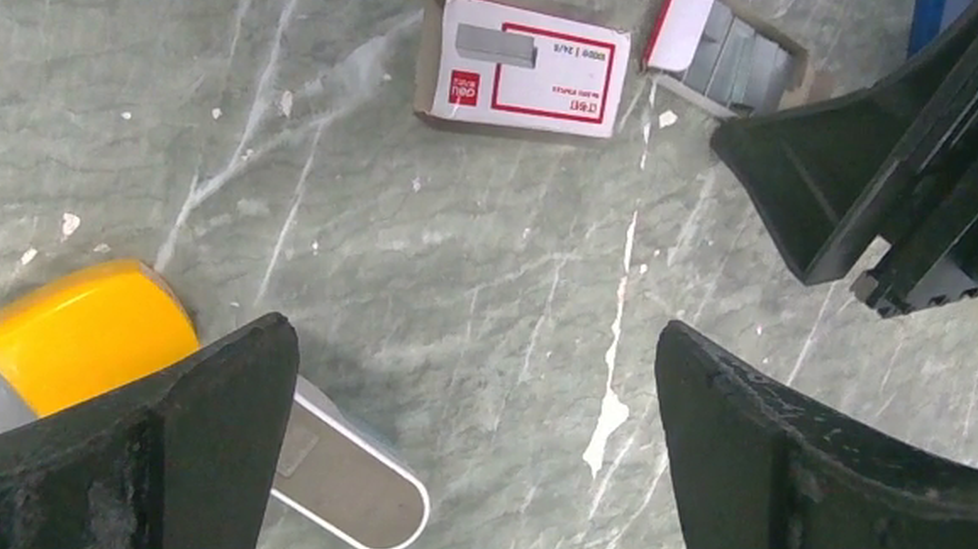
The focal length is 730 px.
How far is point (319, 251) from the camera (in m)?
0.232
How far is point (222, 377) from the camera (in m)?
0.109
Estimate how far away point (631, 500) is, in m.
0.328
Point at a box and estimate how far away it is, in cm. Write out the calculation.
Position in the image: (522, 66)
Endpoints: (420, 52), (623, 76)
Span in pixels = √((623 - 420)² + (76 - 52)²) = 204 px
Physical span ≈ 7.0 cm
Distance = focal length × physical span / span in pixels = 730 × 7.0 / 204 = 25.0 cm
